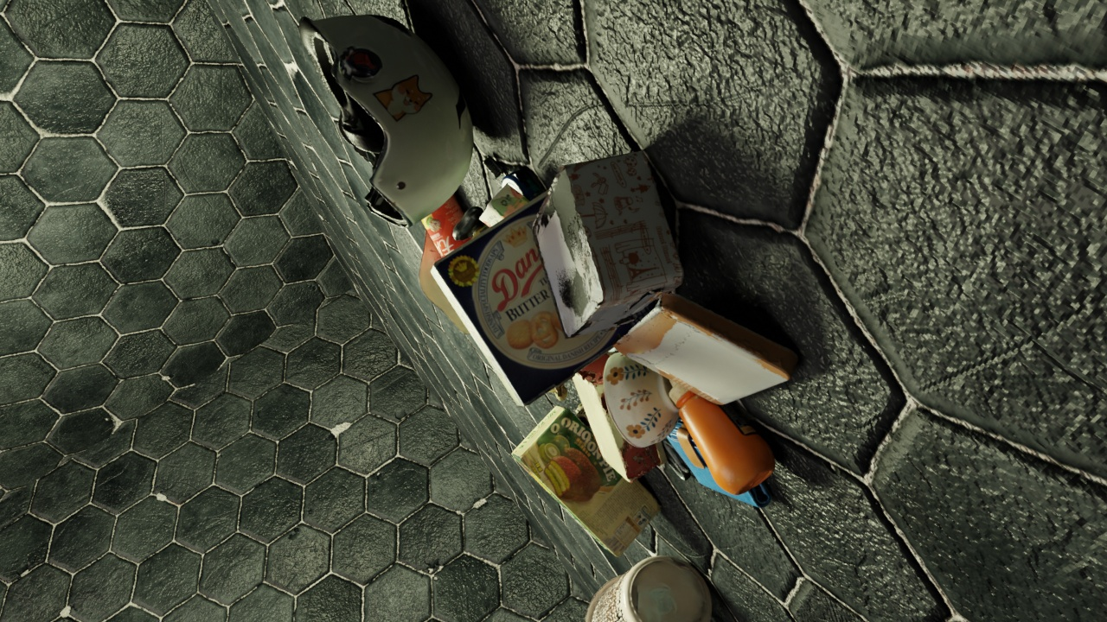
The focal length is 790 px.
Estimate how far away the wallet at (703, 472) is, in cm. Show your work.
Opposite edges: (667, 436), (764, 507)
Actual span ~ 14.0 cm
Apparent span = sqrt((764 - 667)**2 + (507 - 436)**2) = 120 px
Distance from the camera = focal length * actual span / apparent span = 790 * 14.0 / 120 = 92.2 cm
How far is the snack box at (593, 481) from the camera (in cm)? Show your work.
Opposite edges: (534, 427), (640, 533)
Actual span ~ 24.2 cm
Apparent span = sqrt((640 - 534)**2 + (533 - 427)**2) = 150 px
Distance from the camera = focal length * actual span / apparent span = 790 * 24.2 / 150 = 127.5 cm
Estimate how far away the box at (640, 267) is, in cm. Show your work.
Opposite edges: (563, 167), (737, 400)
Actual span ~ 27.2 cm
Apparent span = sqrt((737 - 563)**2 + (400 - 167)**2) = 291 px
Distance from the camera = focal length * actual span / apparent span = 790 * 27.2 / 291 = 73.8 cm
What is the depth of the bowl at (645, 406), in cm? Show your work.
Opposite edges: (638, 362), (638, 448)
Actual span ~ 9.7 cm
Apparent span = 448 - 362 = 86 px
Distance from the camera = focal length * actual span / apparent span = 790 * 9.7 / 86 = 89.1 cm
